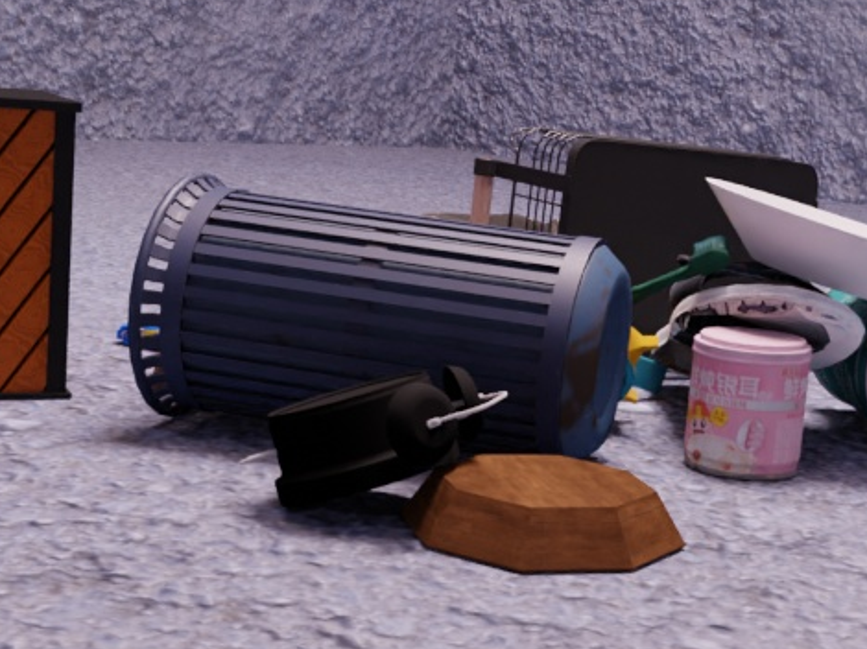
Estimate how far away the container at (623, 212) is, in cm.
126.6
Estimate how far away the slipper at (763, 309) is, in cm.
108.0
